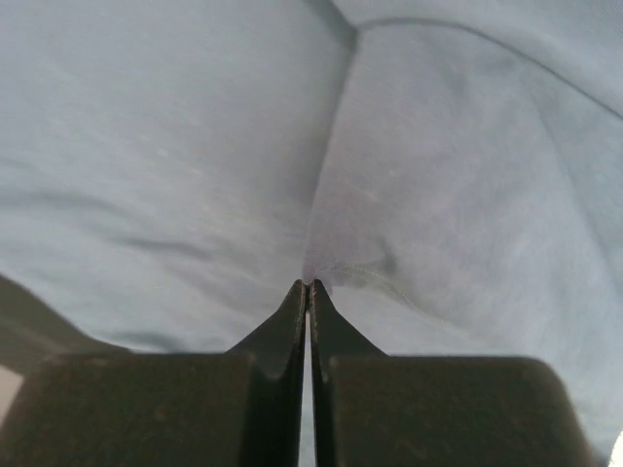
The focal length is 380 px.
Tell me the distance from the camera to pixel x=343, y=234. Answer in mm. Answer in JSON. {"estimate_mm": 197}
Work out how far pixel x=556, y=29 is from pixel x=109, y=206. Answer in mm. Answer in JSON. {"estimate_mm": 231}
how far past pixel x=588, y=151 is pixel x=374, y=319, depth-wise
Answer in mm. Answer in JSON. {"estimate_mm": 65}
What's the camera's distance to pixel x=556, y=29 (mm)? Answer in JSON. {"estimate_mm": 133}
How far from the camera would you say pixel x=313, y=163 is (mm)? Answer in JSON. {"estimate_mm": 184}
Pixel x=109, y=206 — depth (mm)? Answer in JSON. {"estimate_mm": 223}
